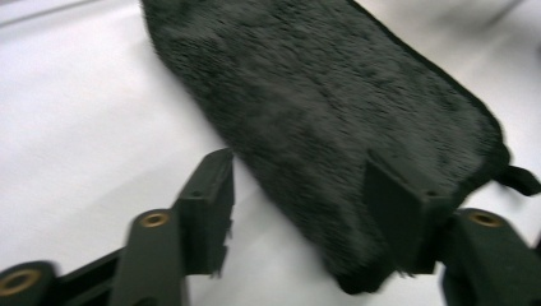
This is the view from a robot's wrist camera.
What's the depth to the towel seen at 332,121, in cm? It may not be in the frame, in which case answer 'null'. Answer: 14.9
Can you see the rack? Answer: no
